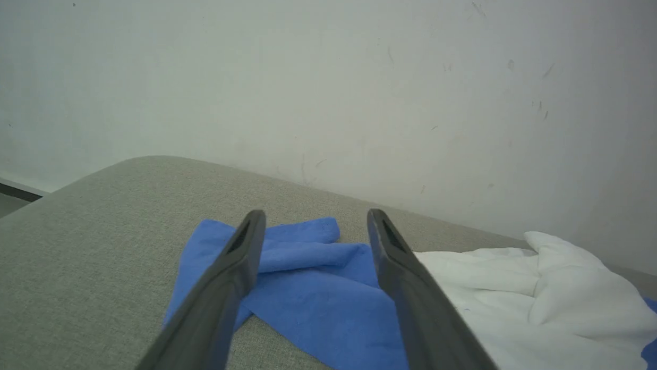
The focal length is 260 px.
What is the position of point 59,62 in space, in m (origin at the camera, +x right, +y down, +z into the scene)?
(-0.621, -0.282, 0.563)

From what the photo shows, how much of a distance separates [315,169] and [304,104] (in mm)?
145

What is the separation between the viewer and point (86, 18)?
510 millimetres

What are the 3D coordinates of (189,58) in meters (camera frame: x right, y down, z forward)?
(-0.283, -0.256, 0.521)

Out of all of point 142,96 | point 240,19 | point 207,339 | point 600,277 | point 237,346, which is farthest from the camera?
point 142,96

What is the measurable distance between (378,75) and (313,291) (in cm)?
40.6

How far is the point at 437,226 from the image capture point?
42.1cm

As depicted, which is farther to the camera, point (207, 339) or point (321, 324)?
point (321, 324)

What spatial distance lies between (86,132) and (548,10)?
3.300ft

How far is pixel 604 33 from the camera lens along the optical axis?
40.2cm

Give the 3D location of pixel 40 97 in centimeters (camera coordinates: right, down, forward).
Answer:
(-72.4, -22.0, 61.1)

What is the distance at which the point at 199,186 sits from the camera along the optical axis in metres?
0.38

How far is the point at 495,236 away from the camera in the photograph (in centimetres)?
43.6

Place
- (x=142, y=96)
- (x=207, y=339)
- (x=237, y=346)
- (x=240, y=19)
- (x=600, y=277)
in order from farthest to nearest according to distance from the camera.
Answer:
(x=142, y=96) > (x=240, y=19) > (x=600, y=277) > (x=237, y=346) > (x=207, y=339)

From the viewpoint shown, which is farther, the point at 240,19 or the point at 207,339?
the point at 240,19

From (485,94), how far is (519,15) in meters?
0.13

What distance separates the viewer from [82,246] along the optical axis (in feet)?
0.81

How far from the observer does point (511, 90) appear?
1.513ft

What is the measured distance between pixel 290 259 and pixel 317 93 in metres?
0.37

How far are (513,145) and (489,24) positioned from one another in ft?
0.74

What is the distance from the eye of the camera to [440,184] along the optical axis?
1.843 feet

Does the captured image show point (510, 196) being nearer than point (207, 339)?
No

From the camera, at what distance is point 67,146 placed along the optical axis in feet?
2.20
